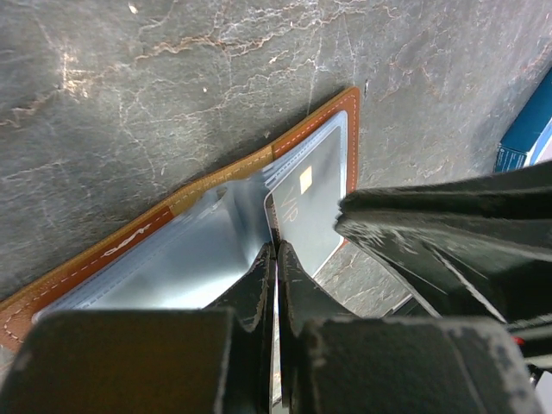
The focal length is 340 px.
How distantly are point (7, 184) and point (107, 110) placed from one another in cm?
3.0

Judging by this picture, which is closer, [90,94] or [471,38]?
[90,94]

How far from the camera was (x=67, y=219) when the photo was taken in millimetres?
94

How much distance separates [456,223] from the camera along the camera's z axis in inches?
5.02

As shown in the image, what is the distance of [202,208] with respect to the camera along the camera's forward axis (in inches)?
4.80

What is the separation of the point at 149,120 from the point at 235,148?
35mm

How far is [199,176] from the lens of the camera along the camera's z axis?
12.0 cm

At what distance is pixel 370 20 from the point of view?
0.482ft

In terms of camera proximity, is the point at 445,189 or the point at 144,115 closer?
the point at 144,115

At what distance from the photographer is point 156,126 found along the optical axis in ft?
0.330

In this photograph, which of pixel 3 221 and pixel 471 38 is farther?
pixel 471 38

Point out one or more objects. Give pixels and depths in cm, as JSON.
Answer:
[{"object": "grey credit card marked VIP", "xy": [308, 203], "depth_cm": 16.1}]

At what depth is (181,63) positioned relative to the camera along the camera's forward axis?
9.8 cm

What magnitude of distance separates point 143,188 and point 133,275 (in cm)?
2.9

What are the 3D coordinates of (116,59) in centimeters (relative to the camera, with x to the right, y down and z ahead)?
(-4.2, -3.8, 8.5)

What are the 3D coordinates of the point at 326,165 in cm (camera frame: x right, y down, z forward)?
(2.2, -2.0, 16.2)

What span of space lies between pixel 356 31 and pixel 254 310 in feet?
0.411

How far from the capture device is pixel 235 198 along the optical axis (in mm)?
130
